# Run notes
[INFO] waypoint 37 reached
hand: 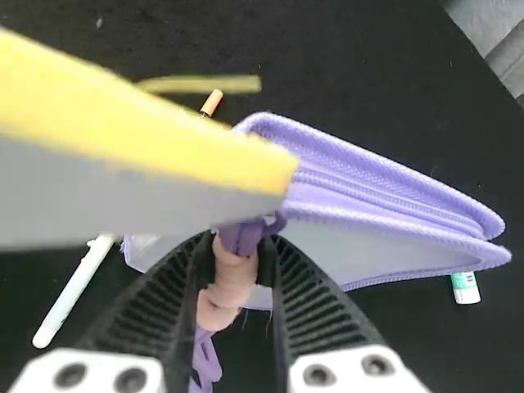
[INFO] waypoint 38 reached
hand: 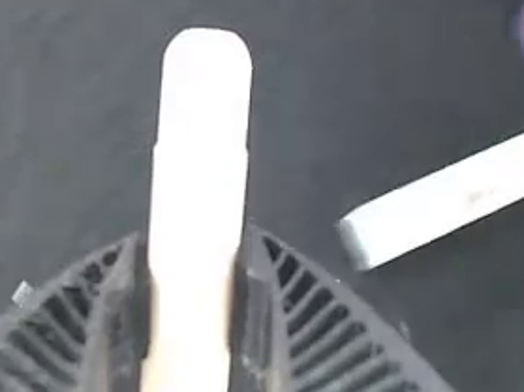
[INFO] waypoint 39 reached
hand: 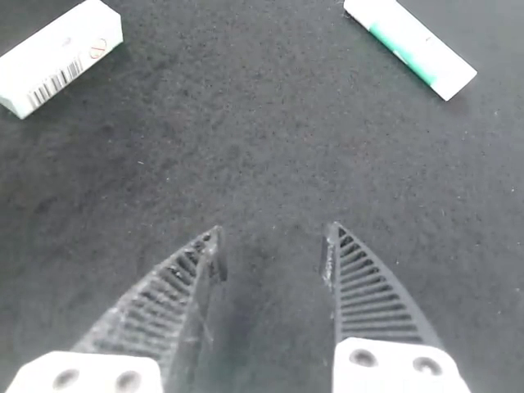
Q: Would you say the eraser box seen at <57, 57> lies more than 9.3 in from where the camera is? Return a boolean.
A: False
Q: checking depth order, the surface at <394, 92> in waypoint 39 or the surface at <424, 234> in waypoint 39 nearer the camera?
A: The surface at <424, 234> in waypoint 39.
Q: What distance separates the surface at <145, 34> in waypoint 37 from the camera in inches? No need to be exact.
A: Around 12 in.
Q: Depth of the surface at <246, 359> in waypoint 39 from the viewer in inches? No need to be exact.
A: Around 5 in.
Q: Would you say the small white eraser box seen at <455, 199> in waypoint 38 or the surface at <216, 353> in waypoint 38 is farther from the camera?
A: The small white eraser box seen at <455, 199> in waypoint 38.
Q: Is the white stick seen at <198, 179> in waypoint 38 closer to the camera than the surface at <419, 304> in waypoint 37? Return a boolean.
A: True
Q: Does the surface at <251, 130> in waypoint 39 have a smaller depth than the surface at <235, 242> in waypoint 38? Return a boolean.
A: False
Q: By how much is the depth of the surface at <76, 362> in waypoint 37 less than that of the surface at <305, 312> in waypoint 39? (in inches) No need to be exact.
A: 3 in.
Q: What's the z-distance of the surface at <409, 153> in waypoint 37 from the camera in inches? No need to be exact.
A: Around 13 in.
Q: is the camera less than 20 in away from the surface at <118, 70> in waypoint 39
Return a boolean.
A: True
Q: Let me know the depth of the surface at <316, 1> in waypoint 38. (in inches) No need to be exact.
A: Around 10 in.
